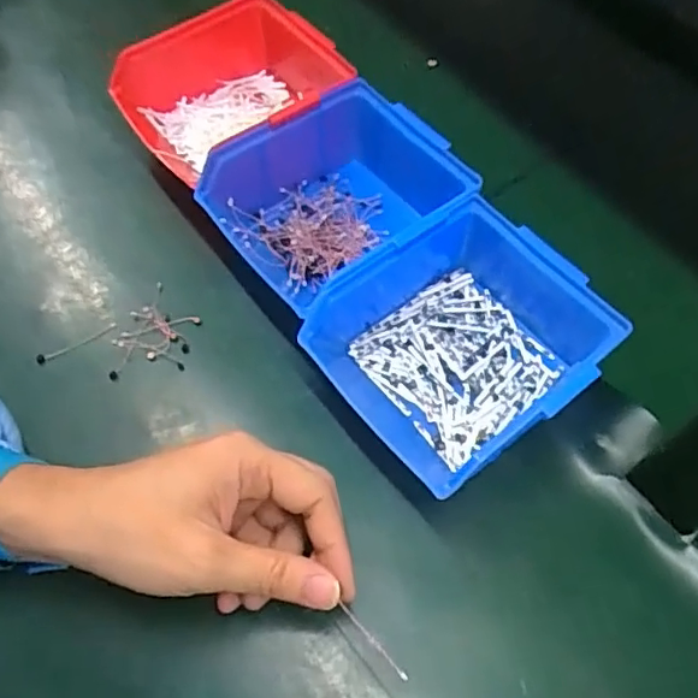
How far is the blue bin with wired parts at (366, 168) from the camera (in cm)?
43.4
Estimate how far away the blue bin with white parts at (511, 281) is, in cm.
38.8
